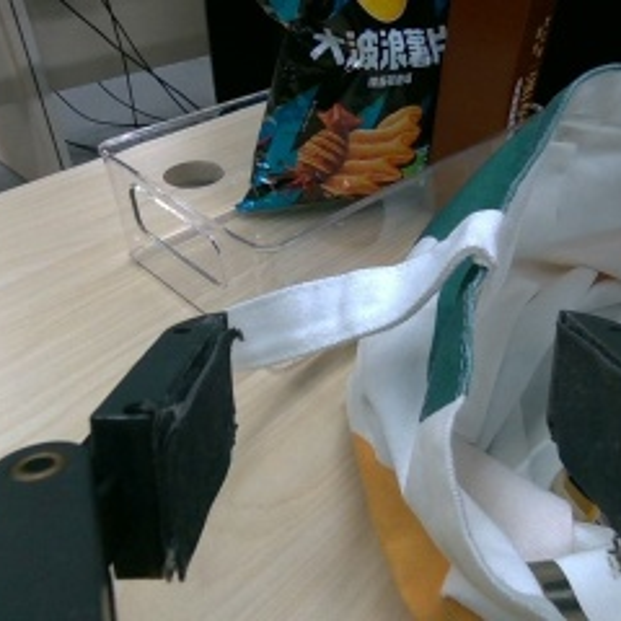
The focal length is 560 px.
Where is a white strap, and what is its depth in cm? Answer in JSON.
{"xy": [327, 311], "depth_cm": 13.7}
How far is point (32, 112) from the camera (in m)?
1.470
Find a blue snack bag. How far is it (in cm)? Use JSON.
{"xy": [348, 122], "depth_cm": 35.6}
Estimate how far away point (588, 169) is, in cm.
28.9
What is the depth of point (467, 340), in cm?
13.7
